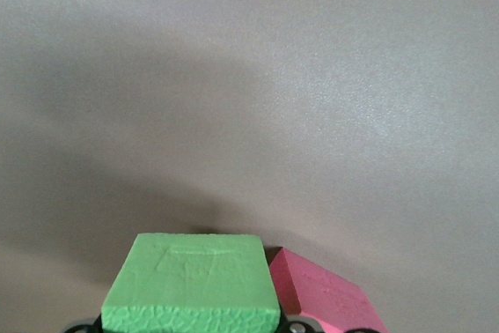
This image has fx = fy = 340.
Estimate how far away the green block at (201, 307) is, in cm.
11.8
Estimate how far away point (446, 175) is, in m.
0.195
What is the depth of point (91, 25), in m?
0.180
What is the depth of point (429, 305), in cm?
21.7
